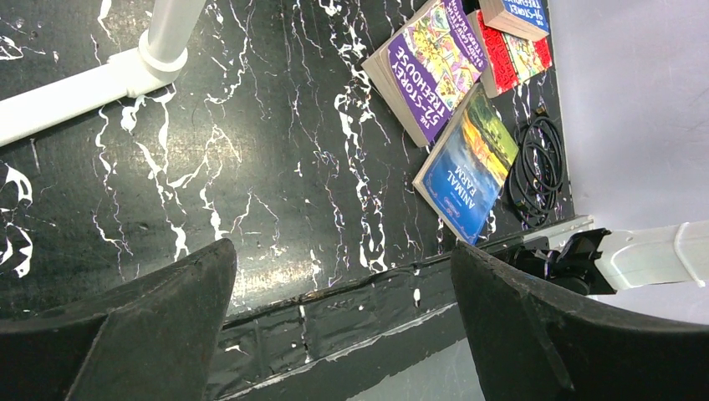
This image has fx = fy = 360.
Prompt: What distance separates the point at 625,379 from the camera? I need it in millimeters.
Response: It's about 58 mm away.

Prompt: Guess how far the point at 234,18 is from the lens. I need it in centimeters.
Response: That's 35.4 cm.

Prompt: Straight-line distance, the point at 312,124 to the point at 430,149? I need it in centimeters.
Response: Close to 18.4 cm.

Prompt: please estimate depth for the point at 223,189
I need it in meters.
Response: That's 0.340 m.

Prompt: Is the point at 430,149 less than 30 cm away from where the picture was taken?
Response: no

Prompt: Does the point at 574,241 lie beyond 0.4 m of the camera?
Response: yes

